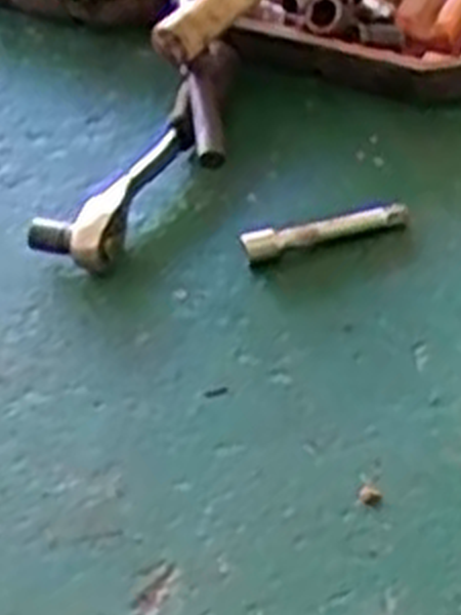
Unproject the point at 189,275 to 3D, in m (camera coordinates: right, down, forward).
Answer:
(-0.029, -0.023, 0.834)

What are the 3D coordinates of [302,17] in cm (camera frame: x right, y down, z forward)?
(5.9, -23.6, 94.2)

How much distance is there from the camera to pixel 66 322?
2.702 ft

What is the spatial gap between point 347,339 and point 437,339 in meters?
0.062

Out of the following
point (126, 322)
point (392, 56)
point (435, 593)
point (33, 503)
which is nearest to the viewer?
point (435, 593)

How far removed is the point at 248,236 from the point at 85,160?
0.180 m

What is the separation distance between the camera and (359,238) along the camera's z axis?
83.7cm

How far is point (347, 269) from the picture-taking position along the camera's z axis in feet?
2.718

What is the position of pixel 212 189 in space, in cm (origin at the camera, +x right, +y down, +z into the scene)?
(-1.4, -9.0, 88.8)

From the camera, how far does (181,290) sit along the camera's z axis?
2.703 ft

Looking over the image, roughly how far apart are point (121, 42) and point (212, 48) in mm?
115

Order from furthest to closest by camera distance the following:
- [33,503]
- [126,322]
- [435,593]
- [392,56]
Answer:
[392,56] > [126,322] > [33,503] > [435,593]

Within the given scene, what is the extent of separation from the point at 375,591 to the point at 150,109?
0.457m

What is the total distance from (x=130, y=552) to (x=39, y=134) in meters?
0.395

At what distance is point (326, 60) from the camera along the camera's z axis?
957 millimetres

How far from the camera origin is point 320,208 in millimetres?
858

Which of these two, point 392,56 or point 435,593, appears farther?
point 392,56

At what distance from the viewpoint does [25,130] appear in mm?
954

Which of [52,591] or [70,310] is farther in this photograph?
[70,310]

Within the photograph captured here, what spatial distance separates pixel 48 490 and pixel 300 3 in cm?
45.4

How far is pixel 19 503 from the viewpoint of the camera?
0.728 m

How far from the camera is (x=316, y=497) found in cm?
70.9

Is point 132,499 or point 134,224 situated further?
point 134,224
